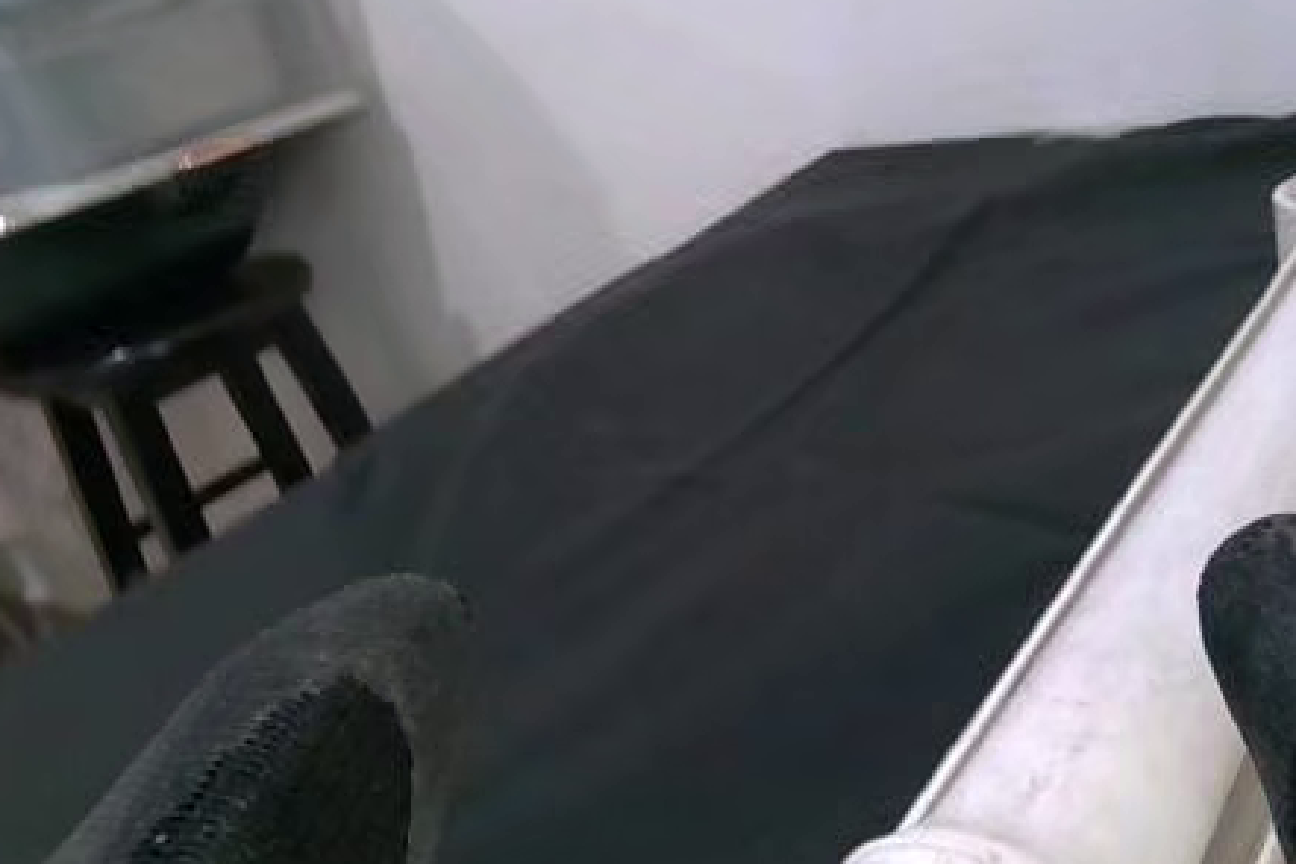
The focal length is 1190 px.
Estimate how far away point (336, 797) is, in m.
0.074
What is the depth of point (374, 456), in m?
0.515
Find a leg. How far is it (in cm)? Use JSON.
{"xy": [74, 430], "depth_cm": 100.1}
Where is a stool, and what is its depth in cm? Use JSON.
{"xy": [107, 371], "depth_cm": 91.5}
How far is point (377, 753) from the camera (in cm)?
7.9
